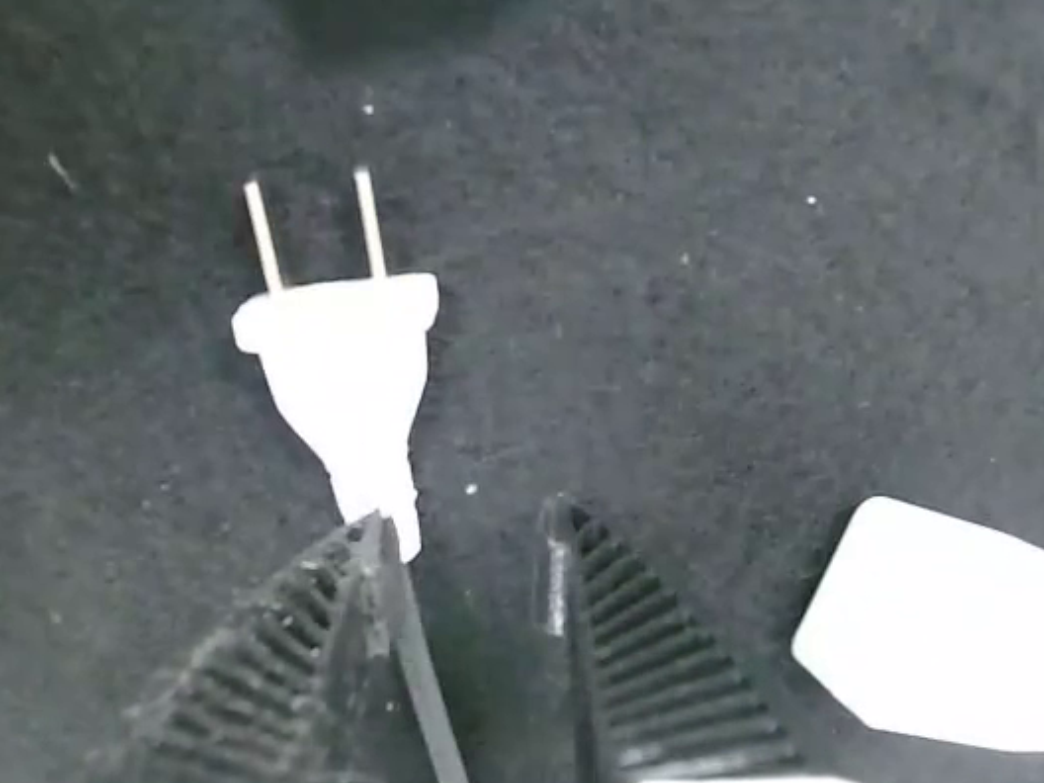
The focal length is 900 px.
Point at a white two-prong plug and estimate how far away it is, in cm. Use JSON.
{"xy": [341, 345], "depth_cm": 11.3}
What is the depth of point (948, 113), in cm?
12.4
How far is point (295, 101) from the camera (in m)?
0.110
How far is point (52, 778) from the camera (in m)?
0.131
